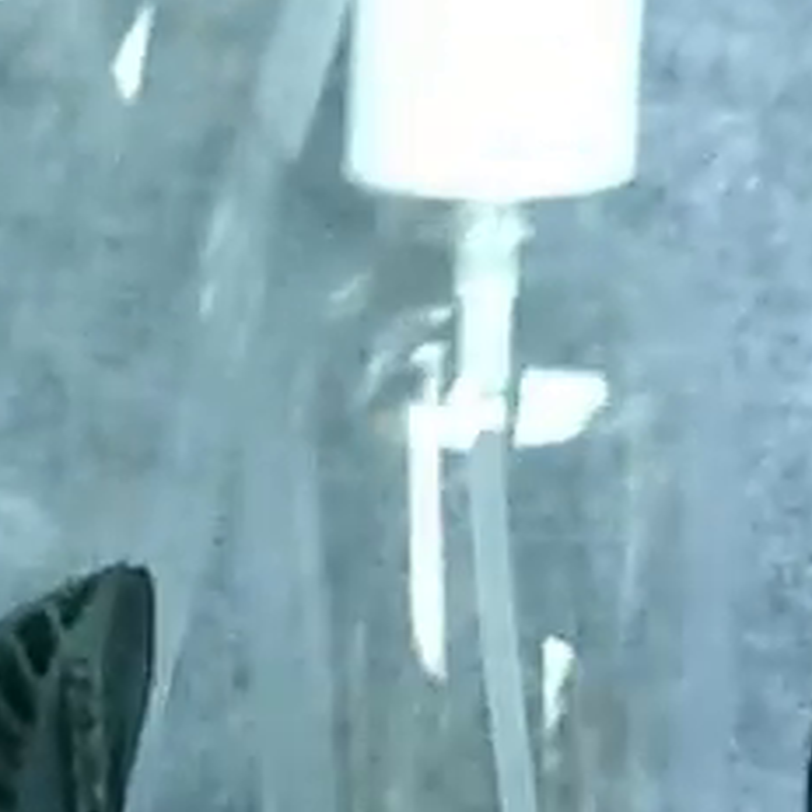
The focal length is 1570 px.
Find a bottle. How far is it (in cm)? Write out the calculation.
Location: (484, 558)
Endpoints: (267, 376), (705, 376)
Apparent span = 705 - 267 = 438 px
Real span: about 4.2 cm
Depth = focal length * real span / apparent span = 1570 * 4.2 / 438 = 15.1 cm
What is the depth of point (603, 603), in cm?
16.0
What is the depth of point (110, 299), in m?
0.15
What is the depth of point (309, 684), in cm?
16.2
